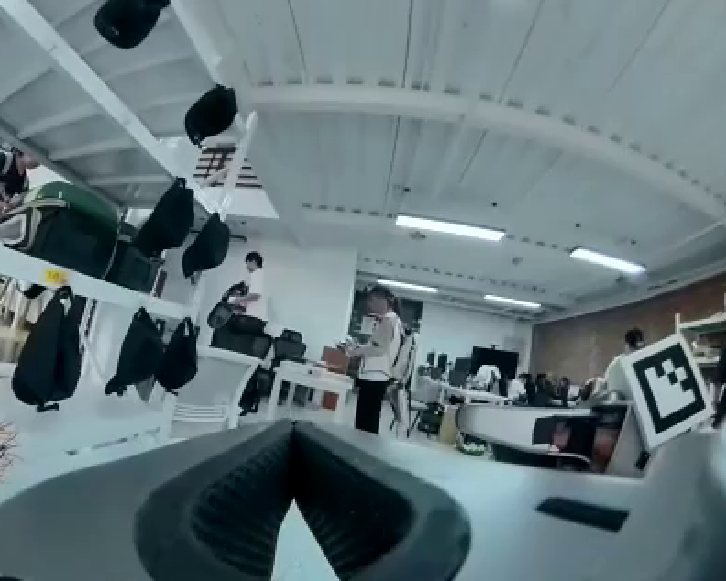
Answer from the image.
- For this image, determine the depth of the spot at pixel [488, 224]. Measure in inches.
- ~146.9 in
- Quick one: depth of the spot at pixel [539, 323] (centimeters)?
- ~545.2 cm
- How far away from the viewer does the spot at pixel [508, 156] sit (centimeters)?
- ~243.7 cm
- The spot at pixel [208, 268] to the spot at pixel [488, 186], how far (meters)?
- ~2.999 m
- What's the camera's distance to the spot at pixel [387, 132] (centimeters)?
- ~239.4 cm
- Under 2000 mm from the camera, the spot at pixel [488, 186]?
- no
